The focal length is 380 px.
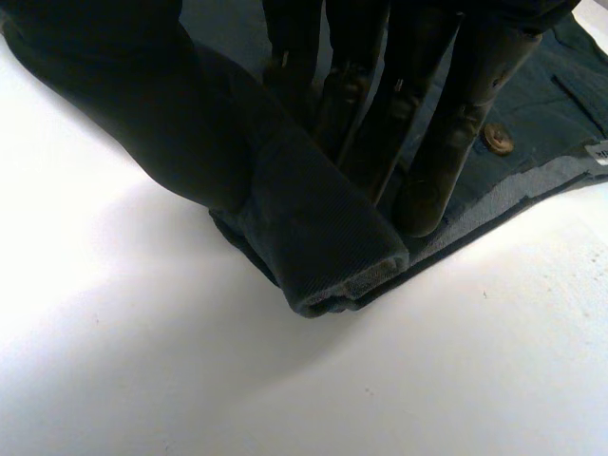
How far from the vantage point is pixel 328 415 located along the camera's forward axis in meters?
0.115

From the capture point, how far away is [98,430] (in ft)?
0.328

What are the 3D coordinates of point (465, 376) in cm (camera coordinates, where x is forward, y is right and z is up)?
(13.4, 5.9, -5.5)

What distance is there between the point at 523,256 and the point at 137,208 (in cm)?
17.0

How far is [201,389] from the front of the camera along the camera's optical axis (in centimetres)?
11.1

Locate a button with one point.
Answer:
[496, 140]

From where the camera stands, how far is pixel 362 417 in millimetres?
117

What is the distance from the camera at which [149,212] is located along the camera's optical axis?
13.5cm

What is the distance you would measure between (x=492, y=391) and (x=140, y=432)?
11.7 cm

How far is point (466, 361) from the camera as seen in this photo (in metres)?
0.137

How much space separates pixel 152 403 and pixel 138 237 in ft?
0.177

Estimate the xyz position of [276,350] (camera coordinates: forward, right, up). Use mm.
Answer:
(121, -8, -41)

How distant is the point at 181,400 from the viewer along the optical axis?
10.8 cm

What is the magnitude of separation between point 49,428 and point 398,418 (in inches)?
3.95

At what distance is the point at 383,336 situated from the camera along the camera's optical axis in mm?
133
